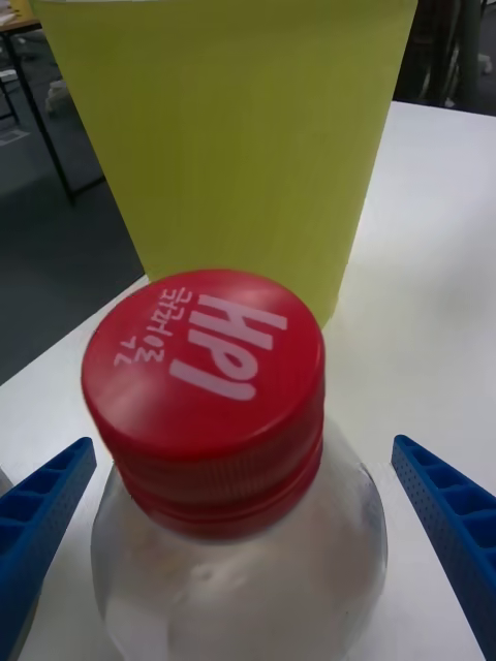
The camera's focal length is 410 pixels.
### Does the point at (104, 69) or the point at (21, 120) sit farther from the camera?
(1) the point at (21, 120)
(2) the point at (104, 69)
(1) the point at (21, 120)

### The point at (413, 293) and the point at (104, 69): distance?
(1) 0.141 m
(2) 0.611 m
(3) 0.294 m
(3) 0.294 m

### Is the point at (413, 293) or is the point at (317, 297) the farther one from the camera?
(1) the point at (413, 293)
(2) the point at (317, 297)
(1) the point at (413, 293)

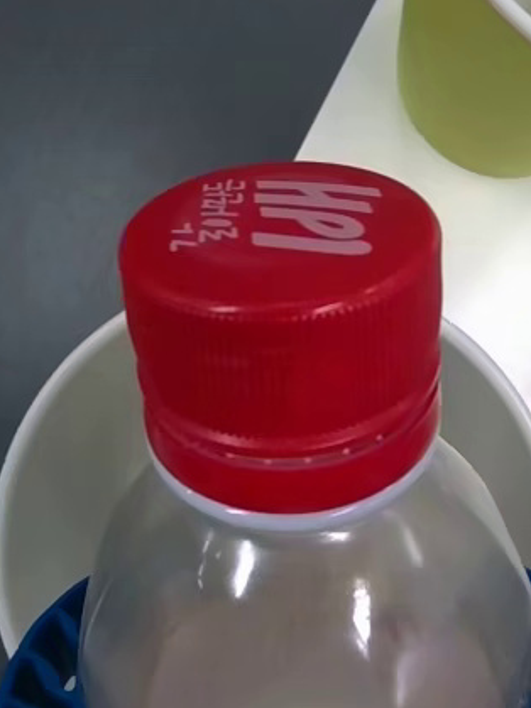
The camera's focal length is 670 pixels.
### Does the point at (344, 159) or the gray bin at (16, 487) sit farther from the camera?
(1) the point at (344, 159)
(2) the gray bin at (16, 487)
(1) the point at (344, 159)

### The point at (476, 381) and the gray bin at (16, 487): distance?
(1) 0.600 m
(2) 0.173 m
(3) 0.322 m
(4) 0.093 m
(2) 0.173 m

### Is the point at (460, 76) or is the point at (520, 365) the farther one from the camera?
(1) the point at (460, 76)
(2) the point at (520, 365)
(2) the point at (520, 365)

